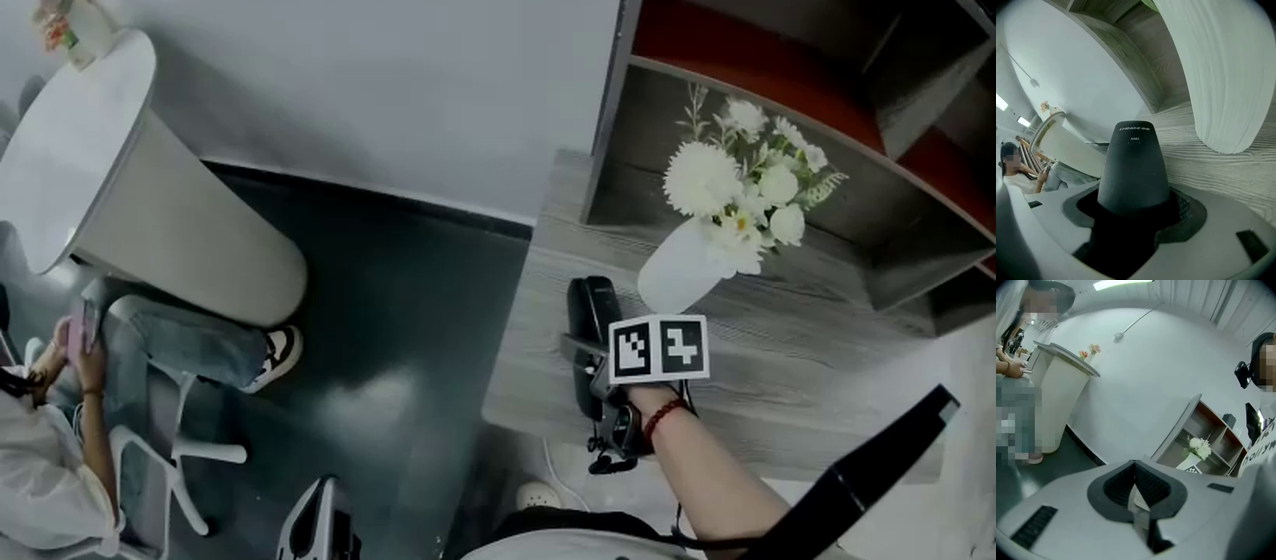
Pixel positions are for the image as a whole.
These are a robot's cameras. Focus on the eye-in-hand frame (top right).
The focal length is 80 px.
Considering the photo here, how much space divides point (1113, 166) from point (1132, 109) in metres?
0.390

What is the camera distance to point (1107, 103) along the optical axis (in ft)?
1.459

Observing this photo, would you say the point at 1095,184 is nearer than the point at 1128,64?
Yes

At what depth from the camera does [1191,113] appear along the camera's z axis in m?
0.138

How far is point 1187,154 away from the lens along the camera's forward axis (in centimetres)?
10.1

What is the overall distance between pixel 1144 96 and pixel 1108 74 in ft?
0.810

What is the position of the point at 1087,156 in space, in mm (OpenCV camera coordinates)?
(-436, 146, 671)

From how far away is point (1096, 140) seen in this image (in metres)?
1.215

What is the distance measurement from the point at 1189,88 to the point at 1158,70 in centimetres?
21.6

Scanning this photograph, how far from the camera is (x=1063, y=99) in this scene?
1.848 feet

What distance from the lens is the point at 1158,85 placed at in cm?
24.0

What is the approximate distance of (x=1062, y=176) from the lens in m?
0.568

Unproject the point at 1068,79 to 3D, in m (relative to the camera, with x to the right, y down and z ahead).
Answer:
(-0.417, -0.378, 0.347)

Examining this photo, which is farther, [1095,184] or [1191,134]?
[1191,134]

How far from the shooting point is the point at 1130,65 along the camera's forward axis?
14.3 cm

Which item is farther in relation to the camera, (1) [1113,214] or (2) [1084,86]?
(2) [1084,86]

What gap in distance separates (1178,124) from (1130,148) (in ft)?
0.351
